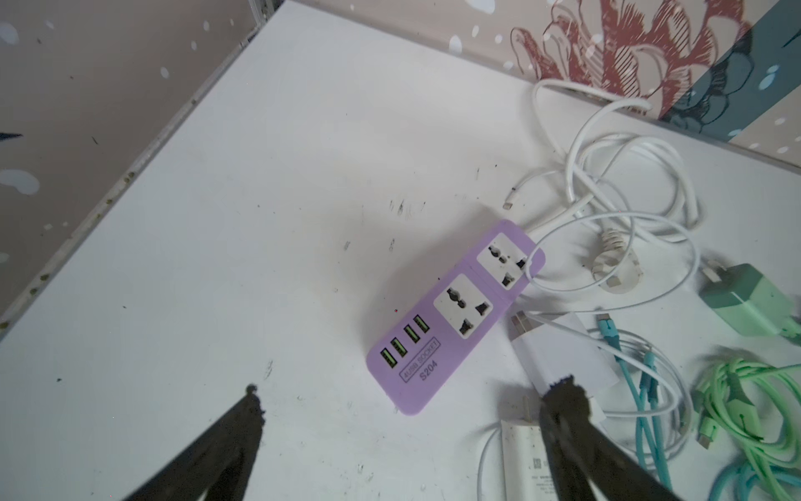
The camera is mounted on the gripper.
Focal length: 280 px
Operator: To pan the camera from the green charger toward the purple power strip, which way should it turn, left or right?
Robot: Left
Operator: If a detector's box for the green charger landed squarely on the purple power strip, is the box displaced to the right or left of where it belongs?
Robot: Left
